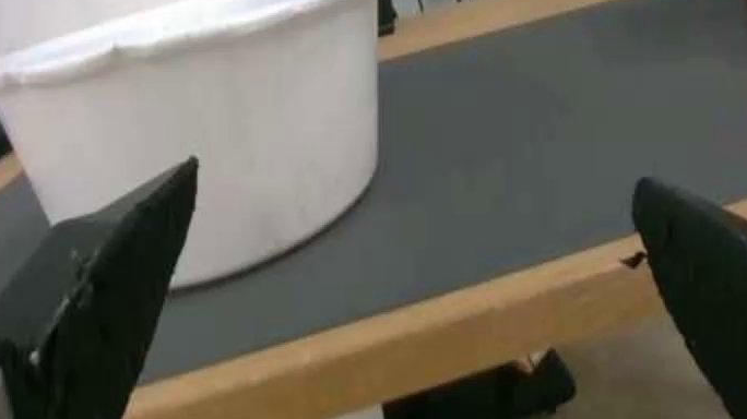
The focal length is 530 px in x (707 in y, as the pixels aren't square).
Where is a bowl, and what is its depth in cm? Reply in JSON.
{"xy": [198, 109], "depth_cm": 22.9}
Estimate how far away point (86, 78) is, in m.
0.216
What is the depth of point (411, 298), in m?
0.232
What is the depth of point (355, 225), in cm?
29.0
